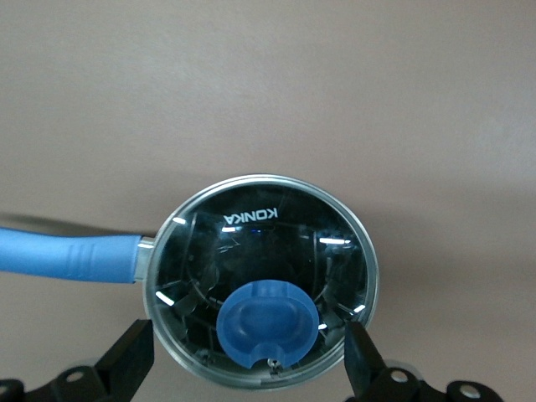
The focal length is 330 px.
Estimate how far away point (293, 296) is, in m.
0.188
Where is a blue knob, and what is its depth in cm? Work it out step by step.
Location: (268, 322)
Edge pixels: (216, 325), (318, 323)
Span in the image = sqrt((318 - 216)**2 + (325 - 323)**2) = 102 px
True span ~ 6.0 cm
Distance from the camera = focal length * true span / span in the image = 330 * 6.0 / 102 = 19.4 cm
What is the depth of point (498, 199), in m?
0.329
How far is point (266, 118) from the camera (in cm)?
30.0
